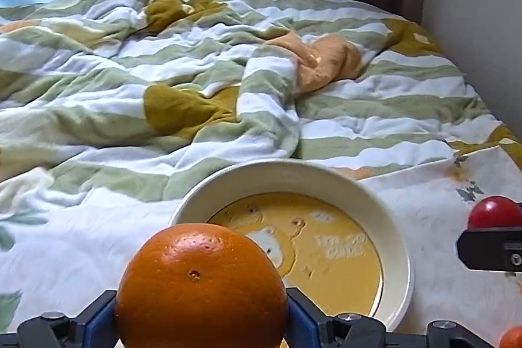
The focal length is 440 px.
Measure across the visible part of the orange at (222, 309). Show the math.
Physical size ≈ 5.2 cm
Edges: (116, 309), (287, 309)
Size in the image = 287 − 116 = 171 px
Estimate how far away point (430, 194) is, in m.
0.41
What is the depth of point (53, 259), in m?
0.36
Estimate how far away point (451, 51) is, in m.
1.12
